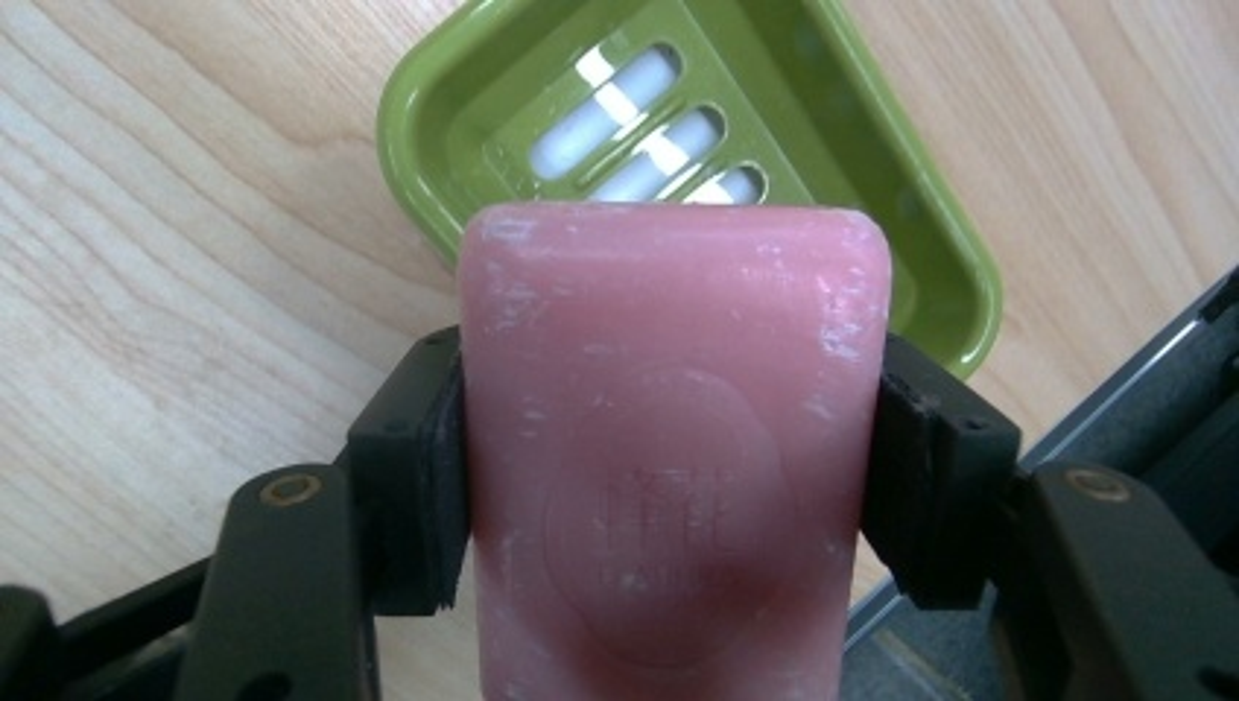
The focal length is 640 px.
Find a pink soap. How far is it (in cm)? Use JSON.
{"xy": [673, 325], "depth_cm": 7.4}
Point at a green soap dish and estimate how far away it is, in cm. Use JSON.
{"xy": [699, 100], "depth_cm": 14.9}
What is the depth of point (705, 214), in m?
0.074
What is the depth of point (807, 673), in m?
0.086
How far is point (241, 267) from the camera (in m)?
0.151
